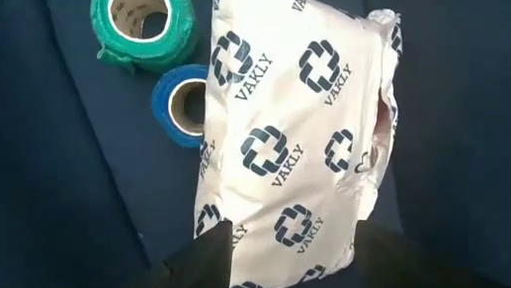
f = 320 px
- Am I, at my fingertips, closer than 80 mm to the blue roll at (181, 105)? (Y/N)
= N
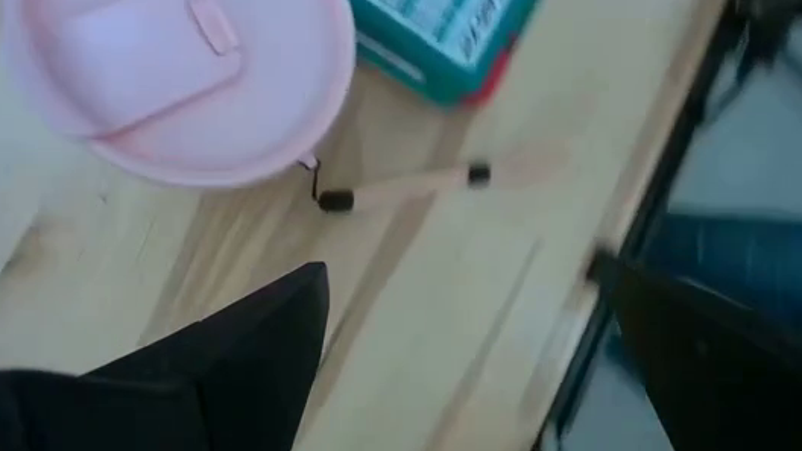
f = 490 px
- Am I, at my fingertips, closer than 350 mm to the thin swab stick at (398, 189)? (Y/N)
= Y
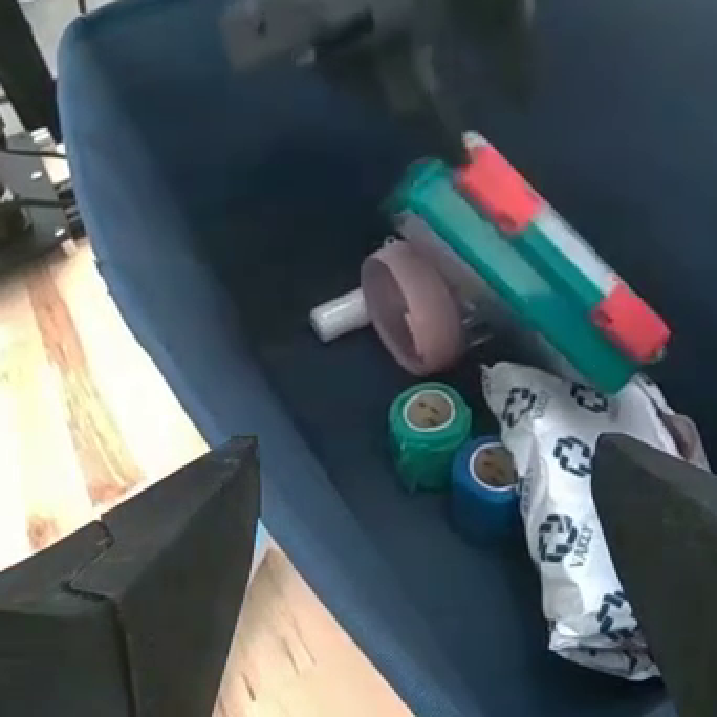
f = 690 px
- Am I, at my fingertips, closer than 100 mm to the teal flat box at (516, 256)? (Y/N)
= N
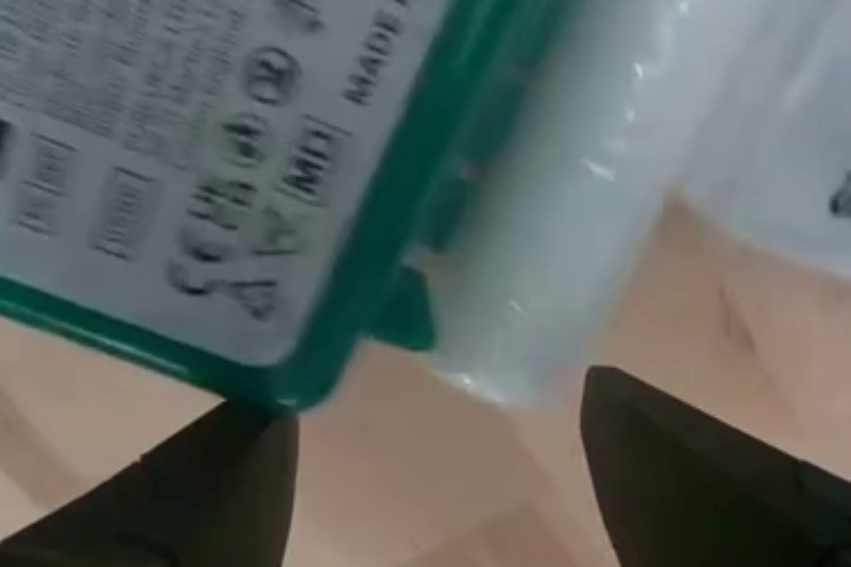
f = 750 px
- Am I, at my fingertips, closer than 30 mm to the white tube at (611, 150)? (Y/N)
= N
